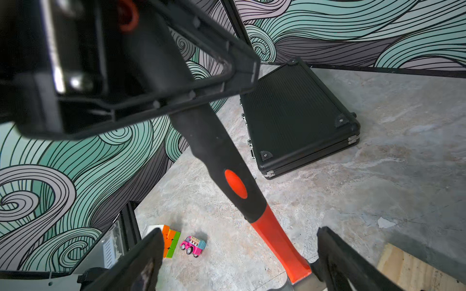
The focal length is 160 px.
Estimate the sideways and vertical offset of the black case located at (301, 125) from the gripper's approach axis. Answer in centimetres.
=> right: 14 centimetres / down: 4 centimetres
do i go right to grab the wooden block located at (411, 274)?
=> yes
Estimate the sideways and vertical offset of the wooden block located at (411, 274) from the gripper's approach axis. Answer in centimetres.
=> right: 21 centimetres / down: 13 centimetres
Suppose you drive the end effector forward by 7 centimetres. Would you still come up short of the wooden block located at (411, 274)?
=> no
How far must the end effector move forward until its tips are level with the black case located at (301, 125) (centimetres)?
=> 28 centimetres
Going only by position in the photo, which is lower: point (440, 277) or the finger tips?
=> point (440, 277)
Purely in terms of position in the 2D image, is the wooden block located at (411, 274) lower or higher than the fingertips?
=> lower
